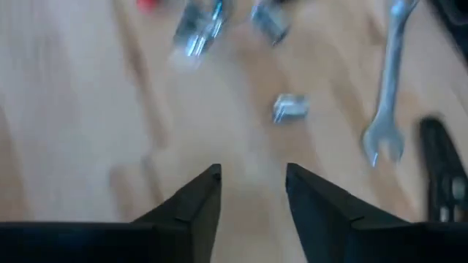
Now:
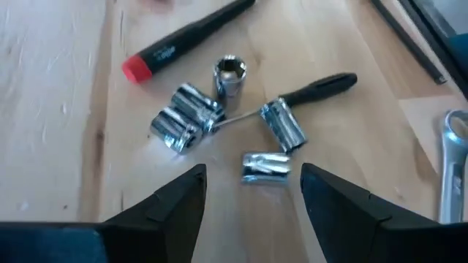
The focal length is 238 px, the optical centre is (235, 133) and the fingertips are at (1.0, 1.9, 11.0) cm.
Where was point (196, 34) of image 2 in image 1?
out of view
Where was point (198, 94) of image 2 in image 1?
[201, 9]
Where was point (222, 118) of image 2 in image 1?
[224, 24]
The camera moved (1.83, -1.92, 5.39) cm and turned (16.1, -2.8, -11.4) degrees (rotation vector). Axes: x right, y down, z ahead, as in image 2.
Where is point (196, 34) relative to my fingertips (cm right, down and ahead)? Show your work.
In image 1: out of view, so can't triangulate
Depth by eye ≈ 14.6 cm
Right of the camera = (x - centre x) × depth / focal length = (196 - 235) × 14.6 / 238 = -2.4 cm
Down from the camera = (y - centre y) × depth / focal length = (34 - 133) × 14.6 / 238 = -6.1 cm
Offset = (right, down, depth) - fingertips = (-2.4, -6.1, 14.6) - (1.0, 1.9, 11.0) = (-3.4, -8.0, 3.6) cm
Would closing now pinch that exact spot? no
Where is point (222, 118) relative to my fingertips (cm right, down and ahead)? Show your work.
In image 1: (224, 24)
Lens distortion: small
Without the rotation = (224, 24) rotated by (-16.1, 2.8, 11.4) degrees = (250, 98)
Shift in x = 250 - 222 = 28 px
Pixels from centre = 250 - 235 = 15 px
Depth = (focal length × move right - pixels from centre × move ahead) / shift = (238 × 1.83 - 15 × 5.39) / 28 = (435.54 - 80.85) / 28 = 354.69 / 28 = 12.7 cm
Right of the camera = (x - centre x) × depth / focal length = (222 - 235) × 12.7 / 238 = -0.7 cm
Down from the camera = (y - centre y) × depth / focal length = (118 - 133) × 12.7 / 238 = -0.8 cm
Offset = (right, down, depth) - fingertips = (-0.7, -0.8, 12.7) - (1.0, 1.9, 11.0) = (-1.7, -2.7, 1.7) cm
Would closing now pinch that exact spot? no
